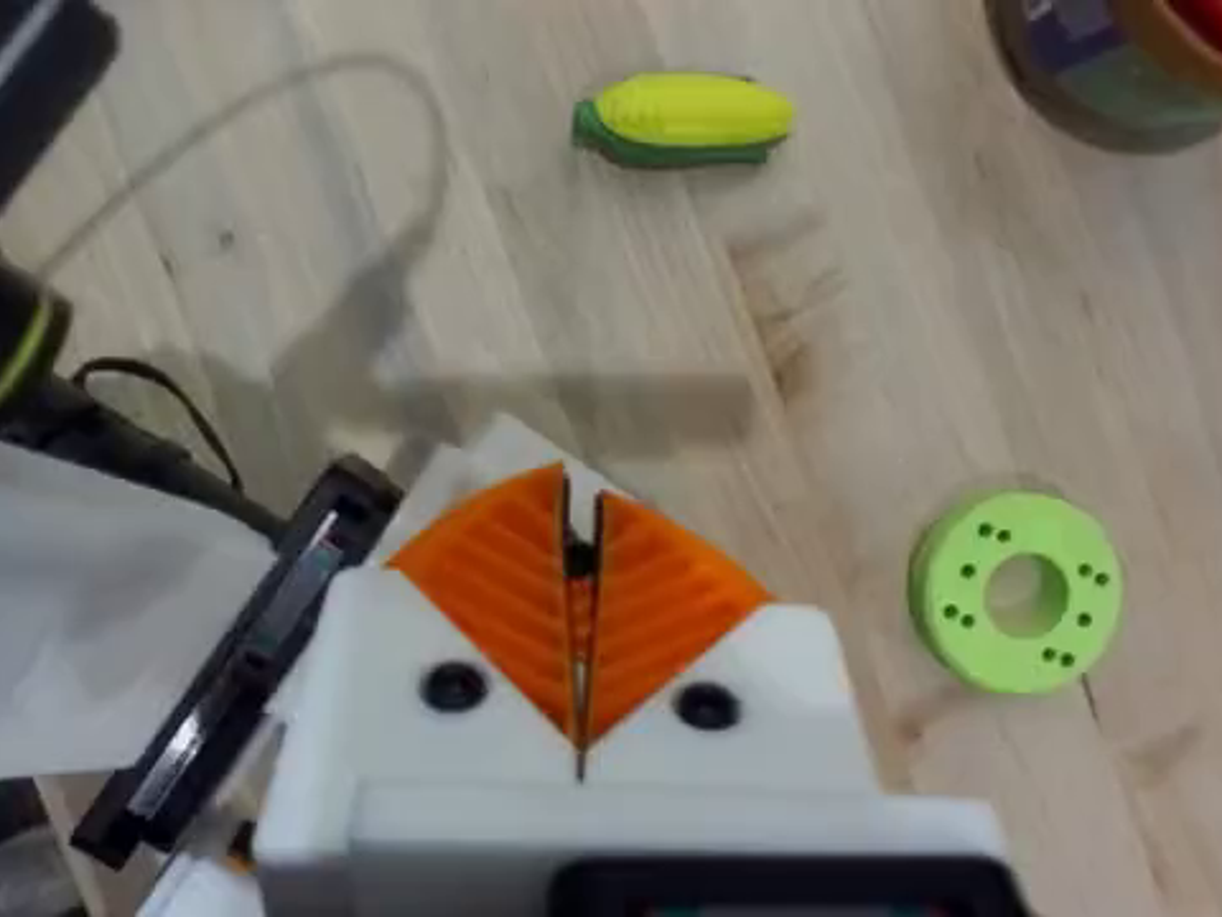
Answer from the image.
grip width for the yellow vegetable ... 4 cm
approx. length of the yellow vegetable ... 9 cm
